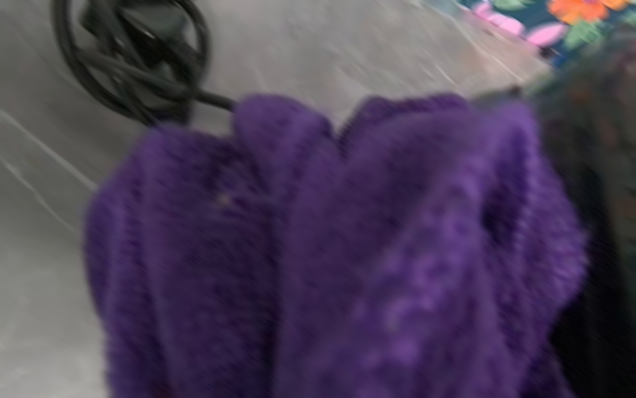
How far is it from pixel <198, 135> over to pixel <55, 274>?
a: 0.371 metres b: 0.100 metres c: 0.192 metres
c
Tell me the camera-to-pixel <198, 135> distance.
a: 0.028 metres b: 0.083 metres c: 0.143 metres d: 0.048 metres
b
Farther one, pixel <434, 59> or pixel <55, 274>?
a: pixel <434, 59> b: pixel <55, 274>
a
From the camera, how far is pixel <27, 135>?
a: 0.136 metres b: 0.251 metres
b
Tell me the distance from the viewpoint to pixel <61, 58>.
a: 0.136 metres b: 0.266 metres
b
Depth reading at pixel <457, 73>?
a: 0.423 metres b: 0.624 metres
a
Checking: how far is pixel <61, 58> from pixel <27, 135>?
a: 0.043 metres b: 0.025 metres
a
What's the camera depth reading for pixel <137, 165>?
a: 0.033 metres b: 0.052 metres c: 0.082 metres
c
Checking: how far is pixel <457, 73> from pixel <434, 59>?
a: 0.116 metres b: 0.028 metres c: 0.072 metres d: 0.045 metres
b
